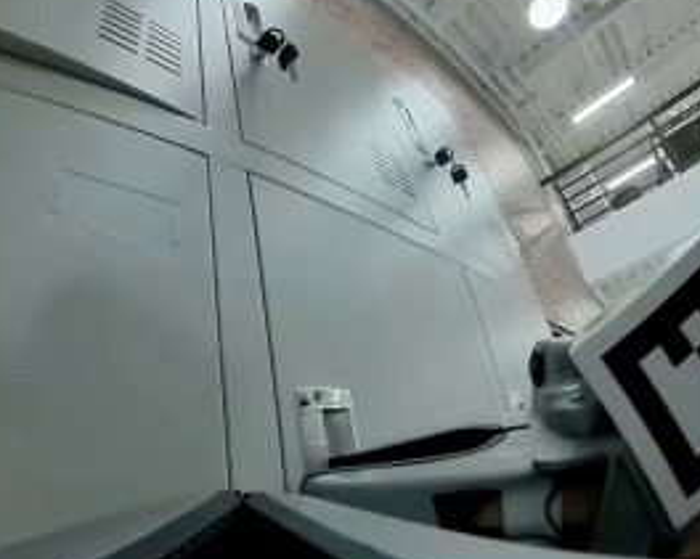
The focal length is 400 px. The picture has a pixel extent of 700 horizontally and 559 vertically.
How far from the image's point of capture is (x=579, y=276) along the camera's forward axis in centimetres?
441.8

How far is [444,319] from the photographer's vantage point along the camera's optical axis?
1.235 ft

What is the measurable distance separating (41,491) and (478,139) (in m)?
3.698

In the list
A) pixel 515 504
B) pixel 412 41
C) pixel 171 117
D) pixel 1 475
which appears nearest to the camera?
pixel 1 475

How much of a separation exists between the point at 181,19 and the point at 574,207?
5692 millimetres

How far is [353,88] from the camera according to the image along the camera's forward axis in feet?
1.632

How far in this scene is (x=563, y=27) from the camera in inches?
194.83

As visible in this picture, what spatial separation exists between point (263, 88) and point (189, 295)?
235 millimetres

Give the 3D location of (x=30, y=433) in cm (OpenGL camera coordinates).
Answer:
(-10.4, -5.3, -10.0)

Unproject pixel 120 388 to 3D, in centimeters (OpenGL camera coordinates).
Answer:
(-8.7, -4.3, -13.4)

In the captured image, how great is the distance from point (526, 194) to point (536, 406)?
411.6cm

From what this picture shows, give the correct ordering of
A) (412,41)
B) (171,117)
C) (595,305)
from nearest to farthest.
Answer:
1. (171,117)
2. (412,41)
3. (595,305)

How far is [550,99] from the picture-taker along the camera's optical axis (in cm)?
564.4

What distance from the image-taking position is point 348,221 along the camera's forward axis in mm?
326

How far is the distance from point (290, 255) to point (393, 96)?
1.500ft

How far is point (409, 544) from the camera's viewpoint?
7.6 cm

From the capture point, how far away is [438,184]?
21.75 inches

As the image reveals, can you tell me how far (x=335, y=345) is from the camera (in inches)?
9.66

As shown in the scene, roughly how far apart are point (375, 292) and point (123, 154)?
19.9cm

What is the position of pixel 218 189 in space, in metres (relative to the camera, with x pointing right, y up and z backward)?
(-0.077, 0.056, -0.230)

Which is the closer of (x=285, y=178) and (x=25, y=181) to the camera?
(x=25, y=181)

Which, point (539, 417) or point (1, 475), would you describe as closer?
point (1, 475)
